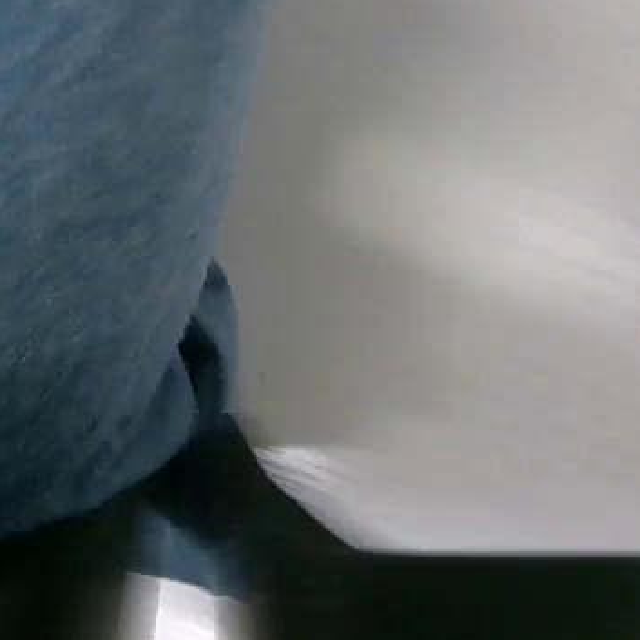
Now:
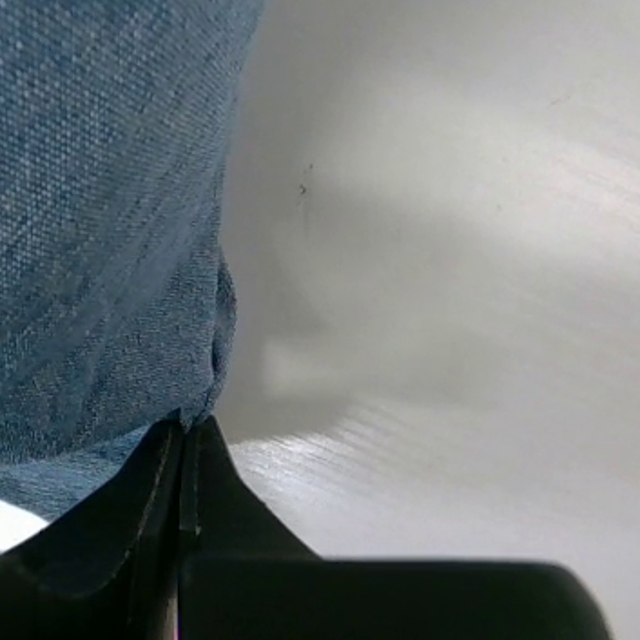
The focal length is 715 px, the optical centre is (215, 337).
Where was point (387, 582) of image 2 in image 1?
on the gripper
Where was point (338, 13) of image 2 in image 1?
[294, 232]
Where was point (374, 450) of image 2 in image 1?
hidden
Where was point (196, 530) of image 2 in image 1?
on the gripper
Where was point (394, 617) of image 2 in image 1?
on the gripper
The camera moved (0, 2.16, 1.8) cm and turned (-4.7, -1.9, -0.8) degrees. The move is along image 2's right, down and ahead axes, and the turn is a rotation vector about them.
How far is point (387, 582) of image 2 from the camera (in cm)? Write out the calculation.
Match in image 1: it moves with the camera, so can't triangulate
Depth by eye ≈ 3.3 cm
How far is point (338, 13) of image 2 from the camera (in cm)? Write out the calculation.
Match in image 1: (294, 232)
Lens distortion: small
Corrected for the turn = (294, 232) rotated by (4.7, 1.9, 0.8) degrees = (321, 172)
Parallax in y = 172 - 13 = 159 px
Pixels from centre = 172 - 337 = -165 px
Depth = (focal length * move down - pixels from centre * move ahead) / parallax = (715 * 2.16 - (-165) * 1.8) / 159 = (1544.4 - (-297)) / 159 = 1841.4 / 159 = 11.6 cm
